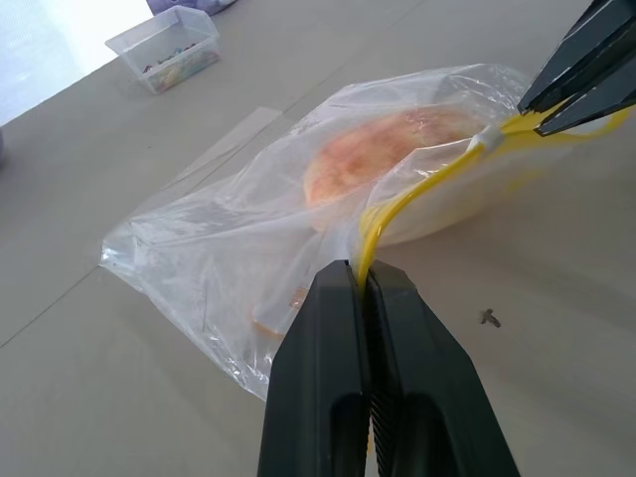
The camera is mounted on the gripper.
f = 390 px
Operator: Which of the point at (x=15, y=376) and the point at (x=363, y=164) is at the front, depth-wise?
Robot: the point at (x=363, y=164)
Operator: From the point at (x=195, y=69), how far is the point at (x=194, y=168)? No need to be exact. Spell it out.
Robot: twenty centimetres
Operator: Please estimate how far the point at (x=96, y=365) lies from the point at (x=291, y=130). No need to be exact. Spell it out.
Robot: nineteen centimetres
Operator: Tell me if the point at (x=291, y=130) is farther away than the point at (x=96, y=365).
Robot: yes
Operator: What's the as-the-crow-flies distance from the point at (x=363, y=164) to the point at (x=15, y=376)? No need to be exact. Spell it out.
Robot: twenty-one centimetres
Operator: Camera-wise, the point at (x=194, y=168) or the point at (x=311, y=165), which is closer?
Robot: the point at (x=311, y=165)
